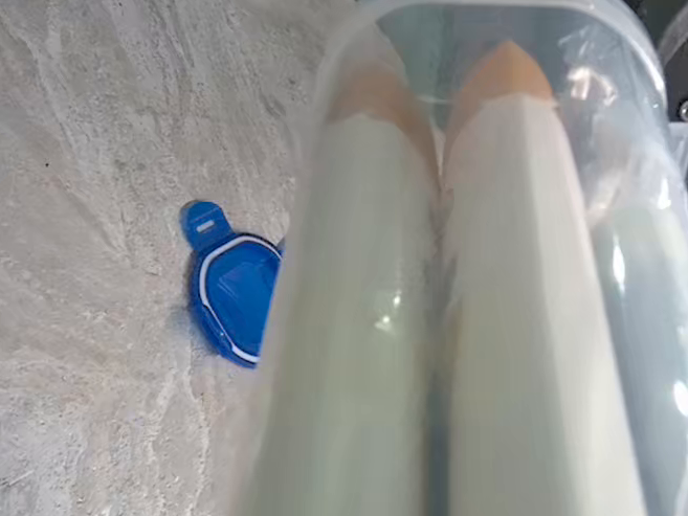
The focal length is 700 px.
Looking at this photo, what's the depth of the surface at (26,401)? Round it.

37 cm

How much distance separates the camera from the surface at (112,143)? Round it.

46 cm

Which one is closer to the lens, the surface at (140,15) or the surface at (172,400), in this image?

The surface at (172,400)

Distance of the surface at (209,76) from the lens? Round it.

53 cm

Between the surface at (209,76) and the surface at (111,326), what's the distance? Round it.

20 cm

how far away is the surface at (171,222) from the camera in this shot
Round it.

47 cm

